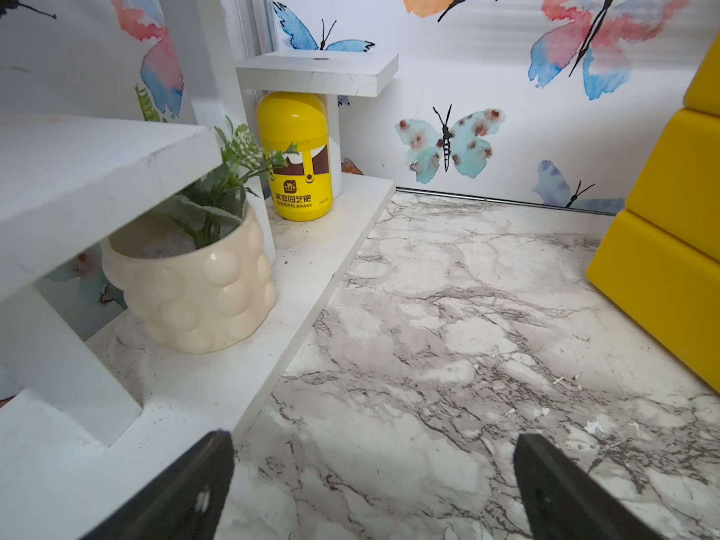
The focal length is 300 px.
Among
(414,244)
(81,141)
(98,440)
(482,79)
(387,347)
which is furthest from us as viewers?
(482,79)

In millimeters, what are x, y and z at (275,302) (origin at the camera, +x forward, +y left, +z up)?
(263, 72, -27)

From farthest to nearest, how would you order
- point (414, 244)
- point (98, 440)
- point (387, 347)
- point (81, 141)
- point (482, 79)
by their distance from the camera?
point (482, 79)
point (414, 244)
point (387, 347)
point (98, 440)
point (81, 141)

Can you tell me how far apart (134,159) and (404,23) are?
38.9cm

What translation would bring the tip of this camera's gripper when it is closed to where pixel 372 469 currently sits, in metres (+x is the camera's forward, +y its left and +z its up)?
(0.089, -0.004, -0.063)

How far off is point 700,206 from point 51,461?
0.443m

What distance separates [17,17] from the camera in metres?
0.243

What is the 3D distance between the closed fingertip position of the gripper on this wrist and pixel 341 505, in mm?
108

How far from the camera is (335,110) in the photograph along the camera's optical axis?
1.173 feet

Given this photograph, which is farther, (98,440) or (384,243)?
(384,243)

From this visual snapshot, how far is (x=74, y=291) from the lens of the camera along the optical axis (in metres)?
0.282

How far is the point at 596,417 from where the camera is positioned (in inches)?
7.81

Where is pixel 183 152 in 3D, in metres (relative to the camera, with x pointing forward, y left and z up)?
(0.136, 0.076, 0.048)

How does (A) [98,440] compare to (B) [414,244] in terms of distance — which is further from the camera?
(B) [414,244]

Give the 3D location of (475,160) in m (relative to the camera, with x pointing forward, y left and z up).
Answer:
(0.455, -0.177, 0.155)

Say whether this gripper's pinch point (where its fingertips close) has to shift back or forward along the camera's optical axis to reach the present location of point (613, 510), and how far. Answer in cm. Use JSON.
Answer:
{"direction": "back", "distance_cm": 3.6}

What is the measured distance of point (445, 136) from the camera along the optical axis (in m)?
0.449

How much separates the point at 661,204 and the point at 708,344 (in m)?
0.101

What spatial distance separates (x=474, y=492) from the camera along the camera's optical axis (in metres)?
0.172

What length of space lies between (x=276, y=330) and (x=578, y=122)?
449 millimetres

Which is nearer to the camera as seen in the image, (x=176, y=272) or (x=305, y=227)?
(x=176, y=272)

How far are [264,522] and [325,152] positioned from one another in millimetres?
306

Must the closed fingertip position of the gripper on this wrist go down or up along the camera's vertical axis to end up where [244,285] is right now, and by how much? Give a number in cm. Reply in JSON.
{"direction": "up", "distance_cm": 4.1}

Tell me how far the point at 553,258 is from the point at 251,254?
31.5 cm

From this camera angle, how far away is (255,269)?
0.225m

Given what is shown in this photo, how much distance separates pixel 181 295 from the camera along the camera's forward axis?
0.651ft

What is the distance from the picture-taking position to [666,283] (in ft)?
0.745
